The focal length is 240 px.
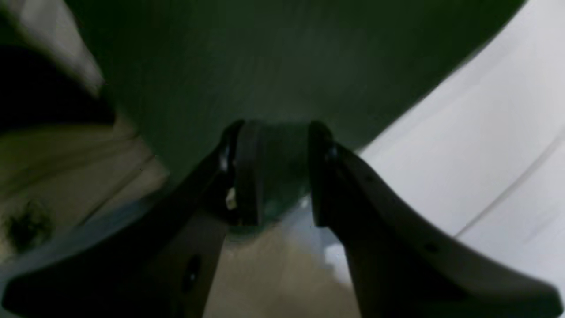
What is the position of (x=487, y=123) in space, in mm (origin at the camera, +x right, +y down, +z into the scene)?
(127, -23, 150)

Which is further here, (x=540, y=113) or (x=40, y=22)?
(x=40, y=22)

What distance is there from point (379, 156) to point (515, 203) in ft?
0.305

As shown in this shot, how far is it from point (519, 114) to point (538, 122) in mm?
12

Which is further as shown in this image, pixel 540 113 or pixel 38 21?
pixel 38 21

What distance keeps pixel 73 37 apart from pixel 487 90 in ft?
1.061

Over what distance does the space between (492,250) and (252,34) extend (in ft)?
0.728

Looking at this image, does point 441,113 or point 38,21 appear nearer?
point 441,113

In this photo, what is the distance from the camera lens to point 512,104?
144 millimetres

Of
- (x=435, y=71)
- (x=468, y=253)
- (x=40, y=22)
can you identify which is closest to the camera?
(x=468, y=253)

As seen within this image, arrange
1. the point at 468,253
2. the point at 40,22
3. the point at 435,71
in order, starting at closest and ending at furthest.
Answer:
1. the point at 468,253
2. the point at 435,71
3. the point at 40,22

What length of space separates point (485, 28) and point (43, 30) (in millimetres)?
347

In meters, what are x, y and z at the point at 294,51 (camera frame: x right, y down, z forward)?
(0.007, -0.066, 0.149)

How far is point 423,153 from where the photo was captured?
16.4 cm

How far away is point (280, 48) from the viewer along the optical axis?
150 mm

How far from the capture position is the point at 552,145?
14.4 centimetres

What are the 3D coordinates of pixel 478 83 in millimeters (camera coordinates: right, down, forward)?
(118, -46, 145)

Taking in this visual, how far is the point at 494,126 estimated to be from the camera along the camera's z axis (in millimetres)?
149

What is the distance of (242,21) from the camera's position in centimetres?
15.1

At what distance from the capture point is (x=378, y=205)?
2.56 inches

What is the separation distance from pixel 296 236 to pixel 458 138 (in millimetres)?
139

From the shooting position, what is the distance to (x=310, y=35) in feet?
0.476

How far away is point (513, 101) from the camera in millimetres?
143
